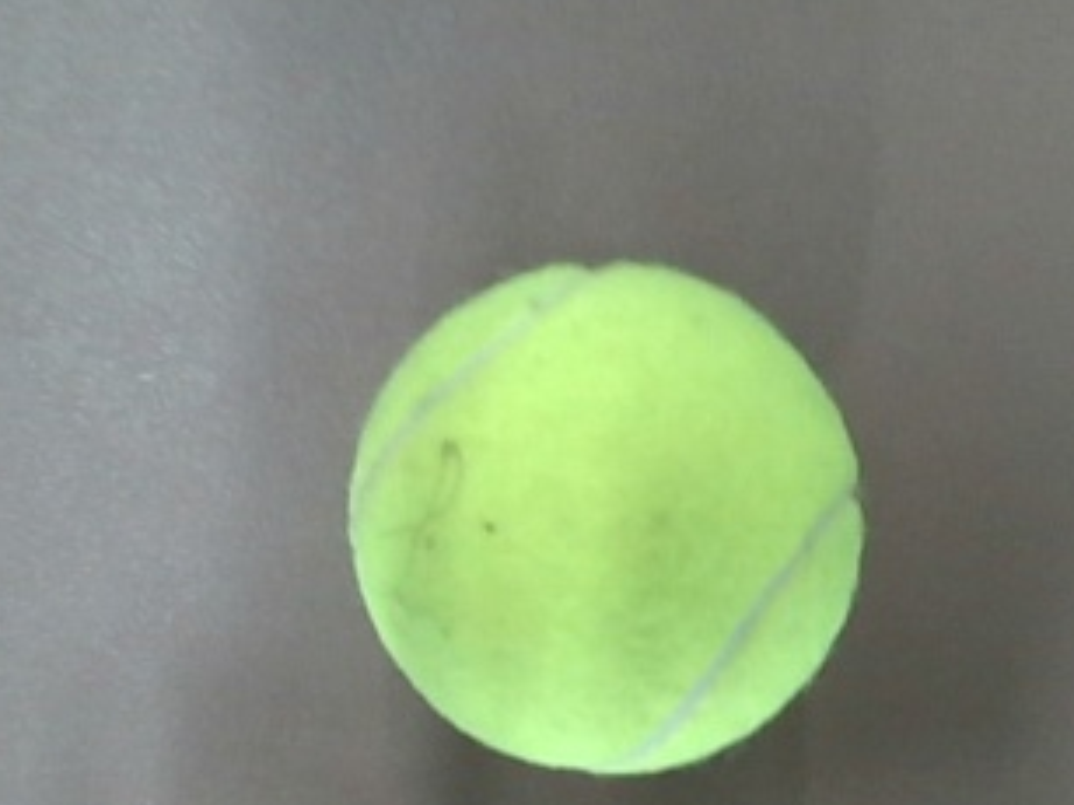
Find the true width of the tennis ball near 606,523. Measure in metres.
About 0.06m.
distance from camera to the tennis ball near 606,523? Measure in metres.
Looks like 0.15m.
